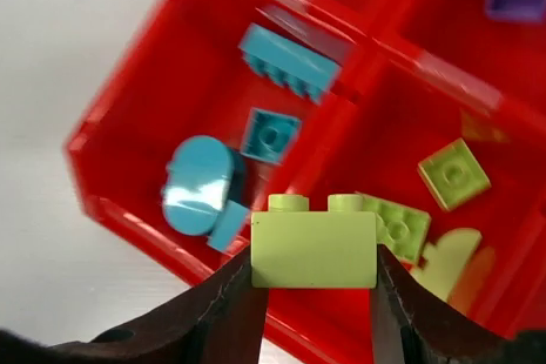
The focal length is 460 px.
The width of the green brick at <455, 175> is 3.3 centimetres.
The width of the yellow-green brick at <303, 248> is 1.9 centimetres.
The longest visible dimension of the yellow-green brick at <303, 248> is 3.1 centimetres.
The red tray at <543, 83> has a depth from the camera of 29.9 centimetres.
Between the yellow-green brick at <303, 248> and the green brick at <455, 175>, the one closer to the camera is the yellow-green brick.
